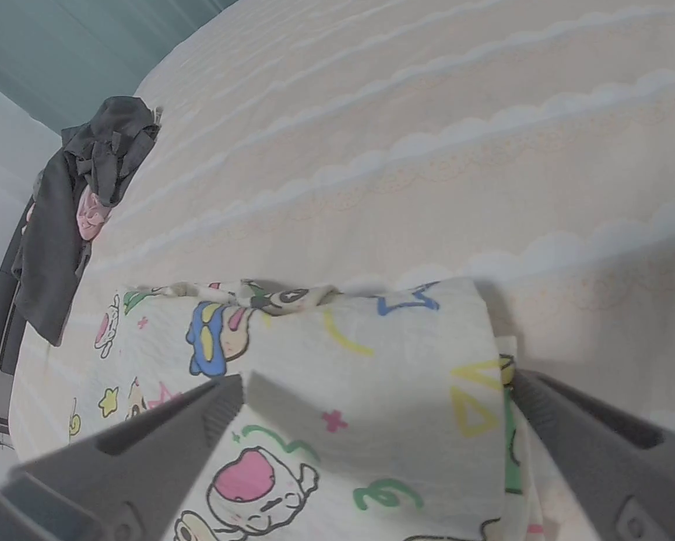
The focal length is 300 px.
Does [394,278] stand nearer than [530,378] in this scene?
No

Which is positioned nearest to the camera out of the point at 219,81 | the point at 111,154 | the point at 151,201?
the point at 151,201

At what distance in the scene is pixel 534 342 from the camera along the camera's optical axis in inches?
3.88

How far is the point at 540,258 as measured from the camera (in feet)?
0.35

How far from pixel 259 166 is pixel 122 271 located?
22.4 centimetres

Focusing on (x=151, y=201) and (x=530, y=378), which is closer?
(x=530, y=378)

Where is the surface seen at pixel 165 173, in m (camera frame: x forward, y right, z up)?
(0.354, -0.227, 0.119)

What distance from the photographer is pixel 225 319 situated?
0.12 m

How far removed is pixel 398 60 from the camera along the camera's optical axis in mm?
195

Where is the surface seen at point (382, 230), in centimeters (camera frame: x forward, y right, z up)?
(15.1, 2.3, 2.0)

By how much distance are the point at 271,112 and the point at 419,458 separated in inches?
11.20

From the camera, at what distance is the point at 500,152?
12.9 centimetres

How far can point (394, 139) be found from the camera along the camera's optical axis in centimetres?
16.7

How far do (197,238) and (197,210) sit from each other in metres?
0.03

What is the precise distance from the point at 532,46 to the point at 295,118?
0.19 m

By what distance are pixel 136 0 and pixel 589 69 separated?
182.0cm

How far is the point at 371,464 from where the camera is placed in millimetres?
84

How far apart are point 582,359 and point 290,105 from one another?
0.906 feet

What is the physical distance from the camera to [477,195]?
129 mm

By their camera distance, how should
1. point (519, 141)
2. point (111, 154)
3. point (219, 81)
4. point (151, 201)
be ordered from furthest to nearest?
point (111, 154) > point (219, 81) > point (151, 201) > point (519, 141)

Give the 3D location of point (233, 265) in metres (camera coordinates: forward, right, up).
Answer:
(0.204, -0.071, 0.003)

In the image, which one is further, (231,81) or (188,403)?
(231,81)

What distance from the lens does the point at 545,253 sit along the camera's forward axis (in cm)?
10.5
